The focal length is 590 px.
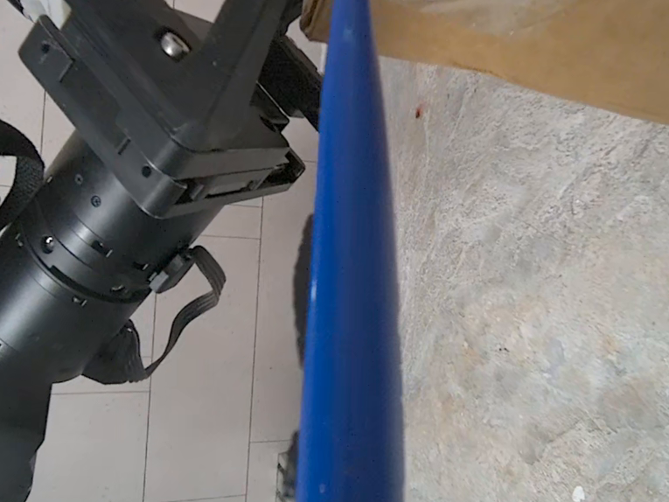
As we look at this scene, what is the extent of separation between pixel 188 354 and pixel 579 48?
1.965ft

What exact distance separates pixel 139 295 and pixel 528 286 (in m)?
0.218

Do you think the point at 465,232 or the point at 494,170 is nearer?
the point at 494,170

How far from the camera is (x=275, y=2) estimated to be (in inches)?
5.73

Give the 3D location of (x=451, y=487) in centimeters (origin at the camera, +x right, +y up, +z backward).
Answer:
(7.9, -14.8, -40.2)

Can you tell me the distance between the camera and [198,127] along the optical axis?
143mm

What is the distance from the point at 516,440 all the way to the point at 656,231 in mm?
143

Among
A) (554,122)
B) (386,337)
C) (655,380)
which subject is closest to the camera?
(386,337)

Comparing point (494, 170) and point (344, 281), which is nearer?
point (344, 281)

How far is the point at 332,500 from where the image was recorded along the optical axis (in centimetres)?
7.6

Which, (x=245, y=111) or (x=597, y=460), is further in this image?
(x=597, y=460)

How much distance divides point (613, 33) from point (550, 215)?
14.9 cm

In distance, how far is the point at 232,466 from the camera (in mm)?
732

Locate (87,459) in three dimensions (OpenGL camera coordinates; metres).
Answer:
(-0.276, -0.216, -0.672)

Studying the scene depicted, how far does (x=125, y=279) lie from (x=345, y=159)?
14.1 cm

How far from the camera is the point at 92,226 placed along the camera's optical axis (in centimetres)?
19.8

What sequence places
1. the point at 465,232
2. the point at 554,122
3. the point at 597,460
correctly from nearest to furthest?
the point at 597,460 → the point at 554,122 → the point at 465,232

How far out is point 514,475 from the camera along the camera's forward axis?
0.345 meters

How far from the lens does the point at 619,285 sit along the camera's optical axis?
280mm

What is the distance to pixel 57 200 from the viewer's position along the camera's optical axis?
199mm

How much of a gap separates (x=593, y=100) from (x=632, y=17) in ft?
0.159

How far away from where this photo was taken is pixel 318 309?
8.9 centimetres

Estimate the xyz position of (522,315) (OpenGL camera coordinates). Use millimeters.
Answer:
(109, -35, -344)
